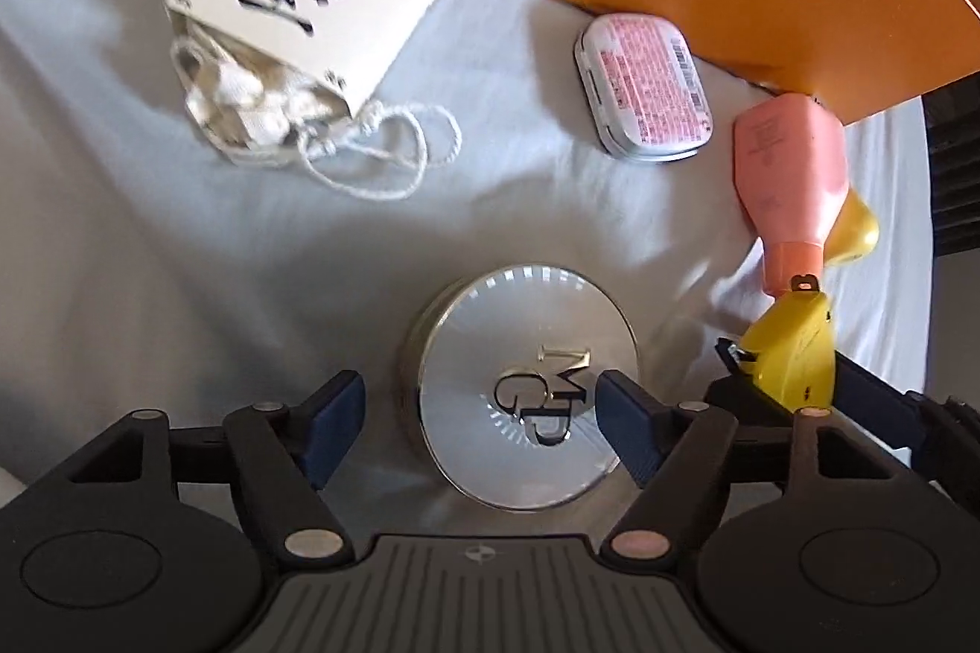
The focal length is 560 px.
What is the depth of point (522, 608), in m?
0.05
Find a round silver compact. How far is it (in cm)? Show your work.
Position in the image: (503, 359)
Opposite edges: (489, 504), (542, 265)
Apparent span = sqrt((542 - 489)**2 + (504 - 265)**2) = 245 px
Actual span ~ 6.4 cm
Depth = focal length * actual span / apparent span = 560 * 6.4 / 245 = 14.6 cm
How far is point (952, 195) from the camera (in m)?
0.69
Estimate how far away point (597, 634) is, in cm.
4.6
